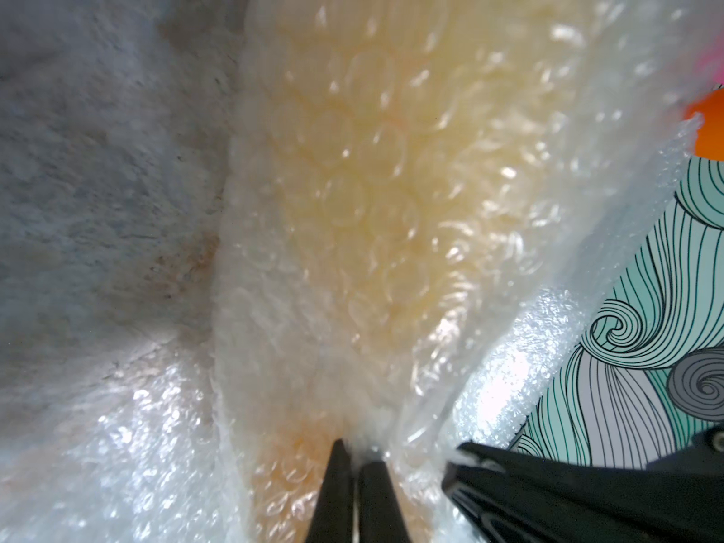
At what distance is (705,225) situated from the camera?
539mm

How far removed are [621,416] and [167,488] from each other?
2.541ft

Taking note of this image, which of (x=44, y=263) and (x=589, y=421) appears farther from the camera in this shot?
(x=589, y=421)

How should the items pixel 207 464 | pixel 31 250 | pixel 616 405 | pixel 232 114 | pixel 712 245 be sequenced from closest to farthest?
pixel 31 250 → pixel 232 114 → pixel 207 464 → pixel 712 245 → pixel 616 405

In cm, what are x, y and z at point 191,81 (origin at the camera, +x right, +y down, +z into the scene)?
(-4.8, -5.0, 8.4)

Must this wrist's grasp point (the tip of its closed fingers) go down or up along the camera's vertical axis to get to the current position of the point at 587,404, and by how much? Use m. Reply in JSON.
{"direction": "down", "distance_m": 0.204}

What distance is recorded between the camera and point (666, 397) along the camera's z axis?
0.559 metres

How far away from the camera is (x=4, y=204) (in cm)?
6.5

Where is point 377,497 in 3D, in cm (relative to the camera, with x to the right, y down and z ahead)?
(0.3, 4.9, 6.9)

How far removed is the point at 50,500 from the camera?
3.37 inches

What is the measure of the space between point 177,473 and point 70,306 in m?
0.072

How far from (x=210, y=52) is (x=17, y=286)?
0.075 metres

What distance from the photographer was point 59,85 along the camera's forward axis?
67 mm

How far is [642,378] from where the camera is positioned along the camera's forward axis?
0.582 m

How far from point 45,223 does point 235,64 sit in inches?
2.51

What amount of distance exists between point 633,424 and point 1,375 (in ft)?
2.718

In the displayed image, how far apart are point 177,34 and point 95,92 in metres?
0.025

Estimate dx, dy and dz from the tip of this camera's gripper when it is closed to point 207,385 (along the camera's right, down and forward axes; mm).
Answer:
(-55, -12, 16)

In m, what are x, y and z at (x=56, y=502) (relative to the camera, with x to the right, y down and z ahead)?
(-0.092, 0.065, 0.087)

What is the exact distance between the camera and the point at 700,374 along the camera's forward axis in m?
0.535

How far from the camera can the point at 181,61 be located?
0.081m

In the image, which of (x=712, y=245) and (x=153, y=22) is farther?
(x=712, y=245)

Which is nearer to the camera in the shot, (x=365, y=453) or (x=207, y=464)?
(x=365, y=453)

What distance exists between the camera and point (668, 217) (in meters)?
0.565

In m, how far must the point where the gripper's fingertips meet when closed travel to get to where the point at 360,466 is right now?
0.014

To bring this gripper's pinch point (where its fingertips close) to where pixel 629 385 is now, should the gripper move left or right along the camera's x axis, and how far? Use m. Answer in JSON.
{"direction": "right", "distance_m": 0.512}

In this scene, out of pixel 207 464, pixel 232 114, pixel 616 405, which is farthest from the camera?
pixel 616 405
